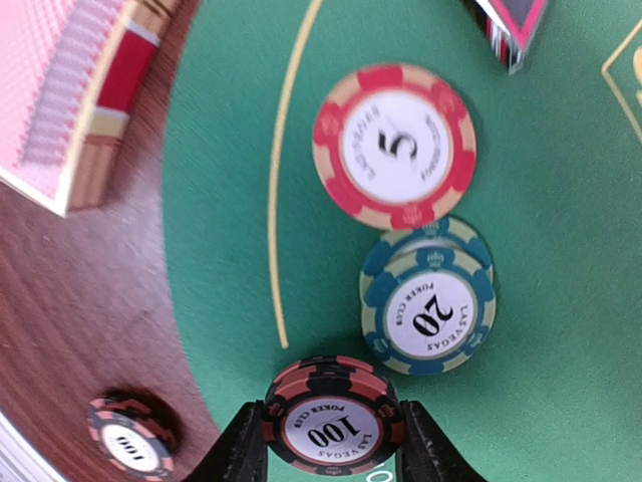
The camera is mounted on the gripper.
[INFO] the bare desk located at (90, 301) z distance from camera: 0.107 metres
[INFO] range to the spot at (100, 265): 0.104 metres
[INFO] which farther the spot at (553, 392) or the spot at (33, 189): the spot at (553, 392)
[INFO] distance from camera to the round green mat located at (562, 402): 0.103 metres
[INFO] est. distance the spot at (176, 177) to the bare desk located at (90, 301): 0.063 metres
[INFO] the spot at (176, 177) camera depth: 0.095 metres
[INFO] nearer the camera, the spot at (125, 127) or the spot at (92, 89): the spot at (92, 89)
[INFO] the round green mat located at (562, 402) to the spot at (412, 72) straight line: 0.132 metres
